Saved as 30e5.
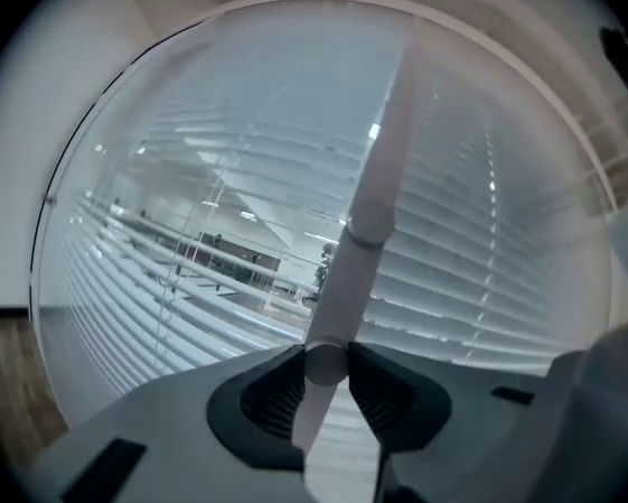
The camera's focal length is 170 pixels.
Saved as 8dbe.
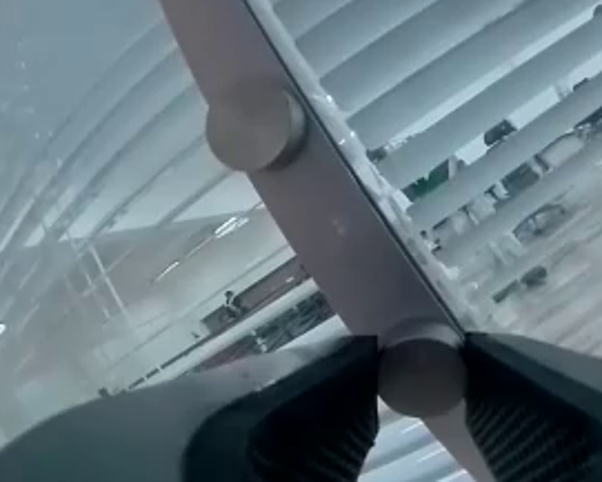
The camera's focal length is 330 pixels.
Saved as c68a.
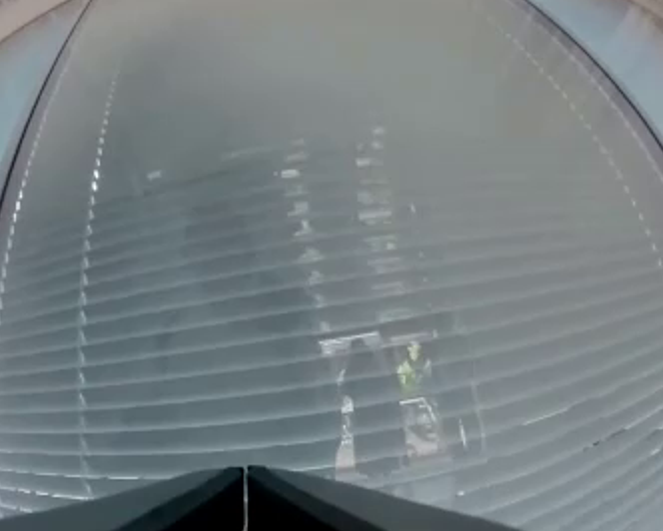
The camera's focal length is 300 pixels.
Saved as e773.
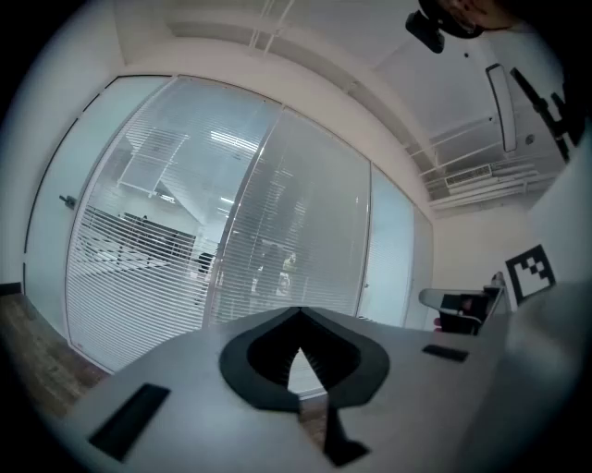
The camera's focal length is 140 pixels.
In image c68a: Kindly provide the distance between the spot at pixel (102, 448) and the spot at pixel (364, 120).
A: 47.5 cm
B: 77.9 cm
A: 47.5 cm

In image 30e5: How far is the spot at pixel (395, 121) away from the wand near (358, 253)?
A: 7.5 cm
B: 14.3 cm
B: 14.3 cm

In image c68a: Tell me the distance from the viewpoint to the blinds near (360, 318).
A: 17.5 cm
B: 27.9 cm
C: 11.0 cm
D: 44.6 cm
B: 27.9 cm

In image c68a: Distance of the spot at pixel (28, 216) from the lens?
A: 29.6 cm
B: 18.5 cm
A: 29.6 cm

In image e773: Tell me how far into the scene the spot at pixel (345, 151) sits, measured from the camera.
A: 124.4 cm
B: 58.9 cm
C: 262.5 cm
A: 124.4 cm

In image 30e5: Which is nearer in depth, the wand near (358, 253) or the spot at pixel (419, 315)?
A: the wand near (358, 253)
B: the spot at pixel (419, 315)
A: the wand near (358, 253)

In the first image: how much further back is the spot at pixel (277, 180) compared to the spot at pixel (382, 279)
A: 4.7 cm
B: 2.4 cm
B: 2.4 cm

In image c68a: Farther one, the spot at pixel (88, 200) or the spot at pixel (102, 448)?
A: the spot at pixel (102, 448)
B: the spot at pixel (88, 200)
B: the spot at pixel (88, 200)

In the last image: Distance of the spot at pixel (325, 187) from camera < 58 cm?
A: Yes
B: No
B: No

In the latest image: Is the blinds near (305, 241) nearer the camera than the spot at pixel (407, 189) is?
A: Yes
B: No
A: Yes

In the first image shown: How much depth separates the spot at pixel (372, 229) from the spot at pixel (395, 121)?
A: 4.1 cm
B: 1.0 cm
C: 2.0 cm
C: 2.0 cm

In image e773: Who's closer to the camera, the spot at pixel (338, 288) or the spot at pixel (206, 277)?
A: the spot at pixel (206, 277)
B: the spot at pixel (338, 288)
A: the spot at pixel (206, 277)

